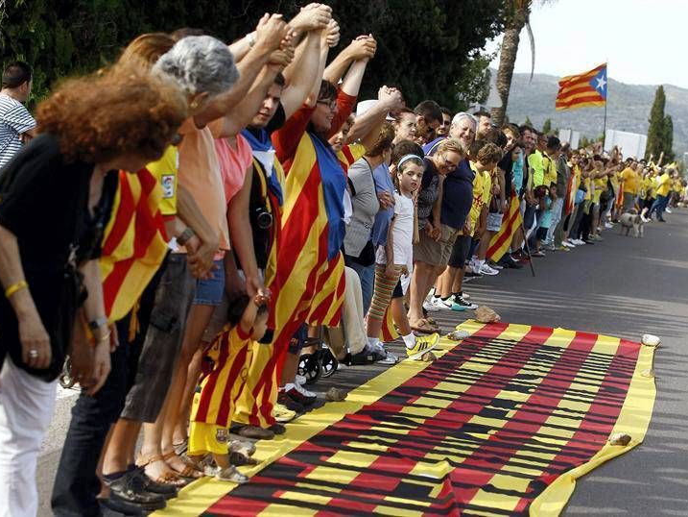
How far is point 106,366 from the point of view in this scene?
4387 mm

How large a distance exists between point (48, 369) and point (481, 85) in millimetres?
28763

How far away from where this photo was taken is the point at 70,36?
12.7 metres

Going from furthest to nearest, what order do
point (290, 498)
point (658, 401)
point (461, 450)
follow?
1. point (658, 401)
2. point (461, 450)
3. point (290, 498)

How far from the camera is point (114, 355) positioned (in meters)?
4.71

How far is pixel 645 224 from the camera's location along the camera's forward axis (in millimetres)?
39473

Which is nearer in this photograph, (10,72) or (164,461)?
(164,461)

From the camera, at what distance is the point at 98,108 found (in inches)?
151

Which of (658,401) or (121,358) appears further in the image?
(658,401)

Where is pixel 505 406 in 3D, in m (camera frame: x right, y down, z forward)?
(1.07, 0.98, 8.29)

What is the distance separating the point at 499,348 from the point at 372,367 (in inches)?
74.1

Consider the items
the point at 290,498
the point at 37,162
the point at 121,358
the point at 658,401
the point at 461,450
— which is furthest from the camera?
the point at 658,401

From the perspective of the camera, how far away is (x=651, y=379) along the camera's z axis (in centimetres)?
1005

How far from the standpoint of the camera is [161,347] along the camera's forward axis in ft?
17.2

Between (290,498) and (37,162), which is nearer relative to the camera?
(37,162)

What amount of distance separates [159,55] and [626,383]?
5836mm

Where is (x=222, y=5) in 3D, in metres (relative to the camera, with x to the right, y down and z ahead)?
(-1.53, -3.17, 15.74)

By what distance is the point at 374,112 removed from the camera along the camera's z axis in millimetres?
8428

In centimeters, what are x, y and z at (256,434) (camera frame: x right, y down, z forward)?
(-47, 94, 669)

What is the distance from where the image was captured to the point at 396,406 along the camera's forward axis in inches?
312

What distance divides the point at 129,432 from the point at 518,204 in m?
12.6

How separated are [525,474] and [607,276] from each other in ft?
41.7

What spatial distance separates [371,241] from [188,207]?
389cm
